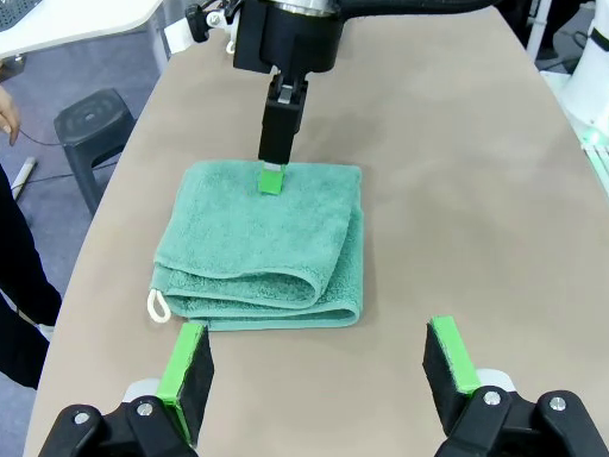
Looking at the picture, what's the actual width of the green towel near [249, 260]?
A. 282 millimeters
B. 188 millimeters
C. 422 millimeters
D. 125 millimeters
B
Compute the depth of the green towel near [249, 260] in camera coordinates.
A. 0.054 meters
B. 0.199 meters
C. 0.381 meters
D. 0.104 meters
C
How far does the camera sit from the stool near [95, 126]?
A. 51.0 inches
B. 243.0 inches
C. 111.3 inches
A
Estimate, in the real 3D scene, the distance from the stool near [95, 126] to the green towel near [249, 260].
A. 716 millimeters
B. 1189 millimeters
B
